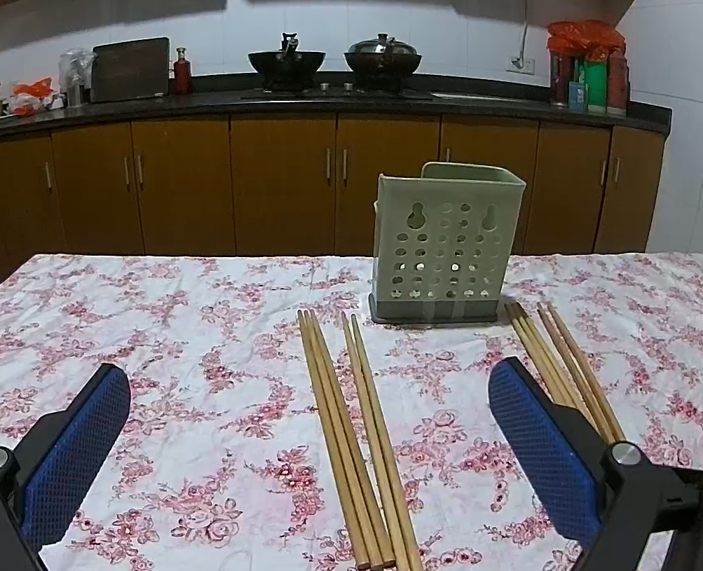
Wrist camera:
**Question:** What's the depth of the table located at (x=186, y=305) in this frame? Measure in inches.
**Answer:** 16.4 in

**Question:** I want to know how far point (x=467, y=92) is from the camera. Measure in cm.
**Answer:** 190.4 cm

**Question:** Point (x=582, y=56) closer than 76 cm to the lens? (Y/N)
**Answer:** N

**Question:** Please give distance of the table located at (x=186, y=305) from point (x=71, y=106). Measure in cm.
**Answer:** 192.2 cm

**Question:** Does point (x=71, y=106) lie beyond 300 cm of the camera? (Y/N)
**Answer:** N

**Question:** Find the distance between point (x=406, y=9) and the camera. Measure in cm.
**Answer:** 170.5 cm

